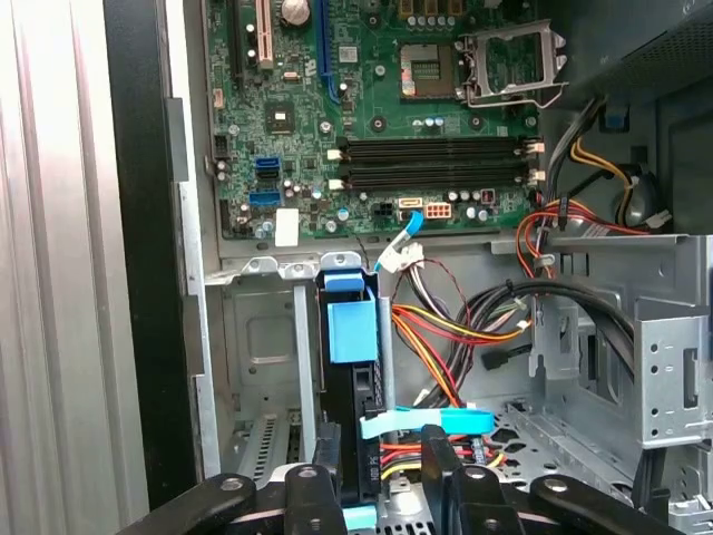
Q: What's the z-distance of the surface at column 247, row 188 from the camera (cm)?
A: 31.8 cm
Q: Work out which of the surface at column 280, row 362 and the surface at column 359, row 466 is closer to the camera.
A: The surface at column 359, row 466
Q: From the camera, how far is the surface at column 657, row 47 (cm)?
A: 24.3 cm
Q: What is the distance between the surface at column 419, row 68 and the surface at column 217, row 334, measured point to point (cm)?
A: 24.5 cm
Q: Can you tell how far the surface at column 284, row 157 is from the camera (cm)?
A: 32.0 cm
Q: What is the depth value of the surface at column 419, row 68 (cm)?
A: 32.6 cm
